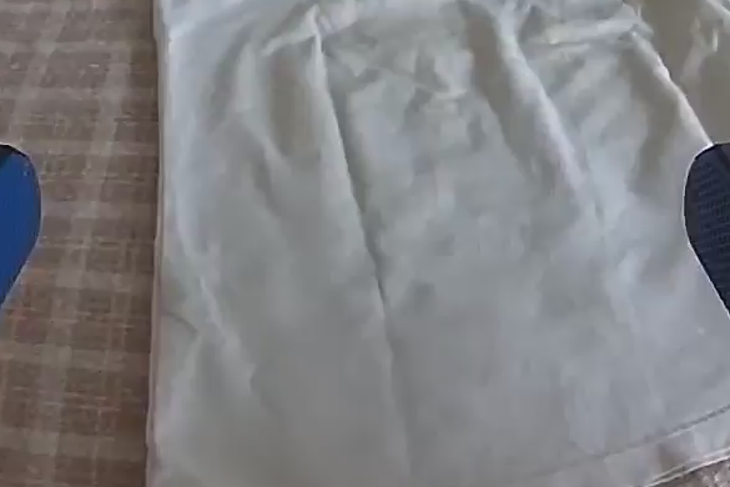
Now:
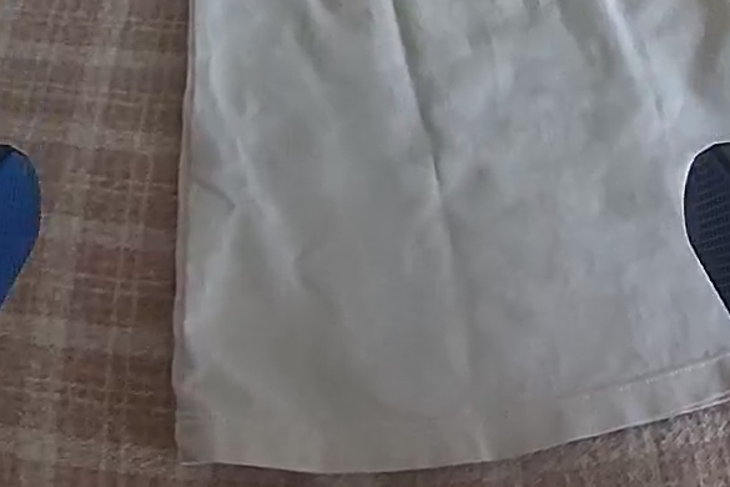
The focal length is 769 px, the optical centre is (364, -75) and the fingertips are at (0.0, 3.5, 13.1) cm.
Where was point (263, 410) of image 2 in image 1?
out of view
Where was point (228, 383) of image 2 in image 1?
[190, 480]
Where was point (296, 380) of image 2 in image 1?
[250, 476]
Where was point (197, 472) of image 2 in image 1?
out of view
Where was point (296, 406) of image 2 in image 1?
out of view
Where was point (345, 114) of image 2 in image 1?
[296, 247]
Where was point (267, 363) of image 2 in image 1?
[224, 463]
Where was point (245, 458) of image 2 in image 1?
out of view
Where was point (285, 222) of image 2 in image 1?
[242, 344]
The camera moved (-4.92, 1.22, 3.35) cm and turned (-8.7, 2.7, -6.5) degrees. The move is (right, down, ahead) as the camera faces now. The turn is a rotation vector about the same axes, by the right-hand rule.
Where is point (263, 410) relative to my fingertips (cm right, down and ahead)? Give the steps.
In image 1: out of view, so can't triangulate
Depth by eye ≈ 19.6 cm
Right of the camera ≈ -3.0 cm
Down from the camera ≈ 14.5 cm
From the fingertips = (right, down, depth) - fingertips = (-3.0, 14.5, 19.6) - (0.0, 3.5, 13.1) = (-3.0, 11.0, 6.5) cm
Between the fingers? no
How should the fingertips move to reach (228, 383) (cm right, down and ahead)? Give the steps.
In image 1: (190, 480)
Lens distortion: too large to triangulate
Depth by eye ≈ 20.2 cm
Right of the camera ≈ -4.1 cm
Down from the camera ≈ 14.0 cm
From the fingertips = (right, down, depth) - fingertips = (-4.1, 14.0, 20.2) - (0.0, 3.5, 13.1) = (-4.1, 10.5, 7.1) cm
Between the fingers? no
